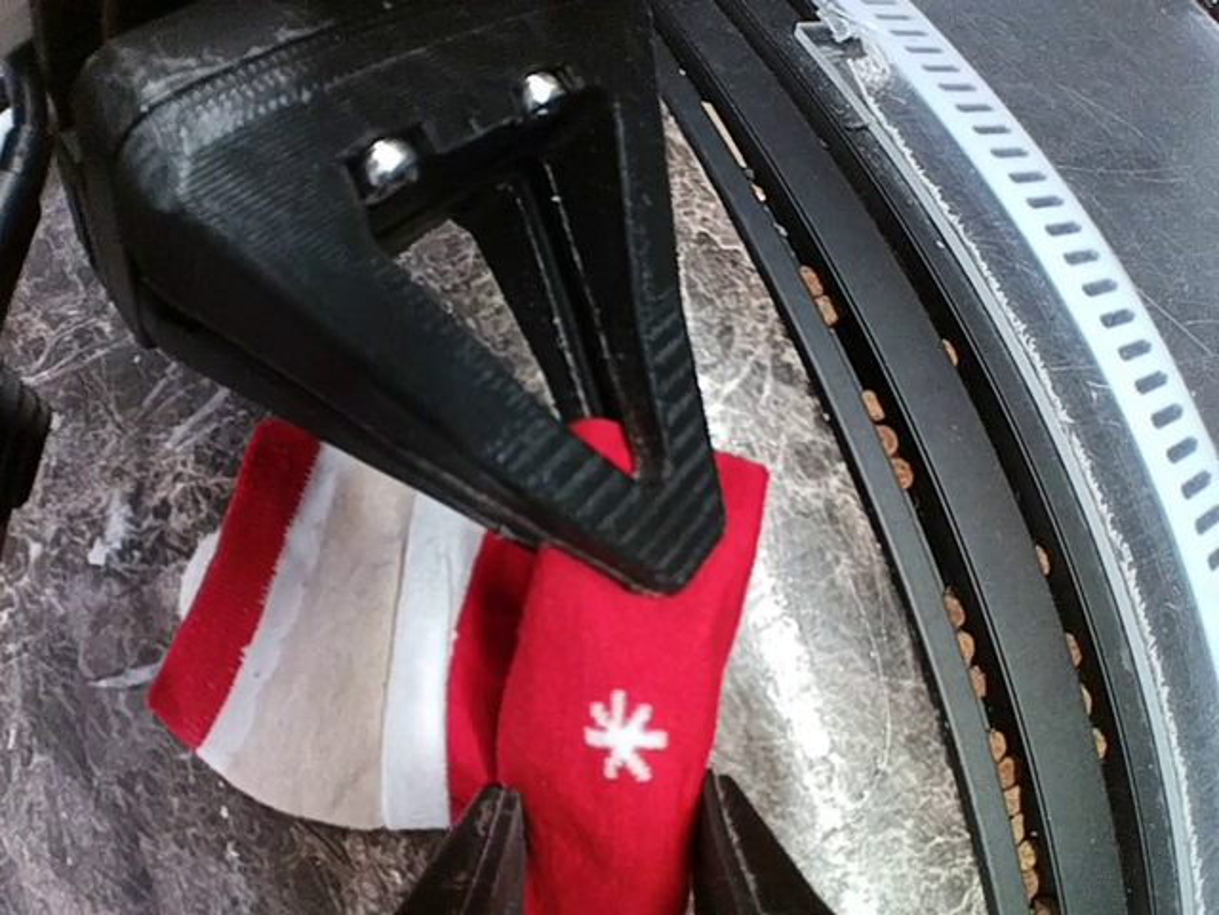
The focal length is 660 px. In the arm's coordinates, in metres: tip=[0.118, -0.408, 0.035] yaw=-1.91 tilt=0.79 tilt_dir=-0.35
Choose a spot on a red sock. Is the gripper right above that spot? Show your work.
Red sock: pixel (612, 694)
Where the gripper would land: (607, 801)
Offset right in the image ≈ -0.001 m
Offset up in the image ≈ 0.017 m
Image right, in the arm's axes = (cos(yaw), sin(yaw)) = (cos(-1.91), sin(-1.91)) = (-0.333, -0.943)
Image up, in the arm's axes = (-sin(yaw), cos(yaw)) = (0.943, -0.333)
Move = offset right * image right + offset up * image up = -0.001 * (-0.333, -0.943) + 0.017 * (0.943, -0.333) = (0.016, -0.005) m
New position = tip + move = (0.118, -0.408) + (0.016, -0.005) = (0.134, -0.413) m
Distance to move = sqrt(0.016^2 + (-0.005)^2) = 0.017 m
Lined up (within 0.02 m)? 0.017 < 0.02, so yes
